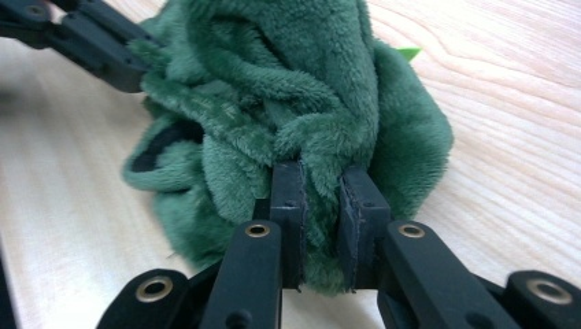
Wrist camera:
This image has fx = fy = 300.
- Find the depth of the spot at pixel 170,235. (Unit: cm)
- The spot at pixel 170,235 sits about 10.8 cm away.
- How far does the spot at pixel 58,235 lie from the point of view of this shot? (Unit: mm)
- 148 mm or so.
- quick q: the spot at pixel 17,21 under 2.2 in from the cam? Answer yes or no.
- No.
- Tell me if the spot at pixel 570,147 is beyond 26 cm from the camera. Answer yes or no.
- No.
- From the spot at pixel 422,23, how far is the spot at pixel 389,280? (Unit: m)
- About 0.180 m apart.
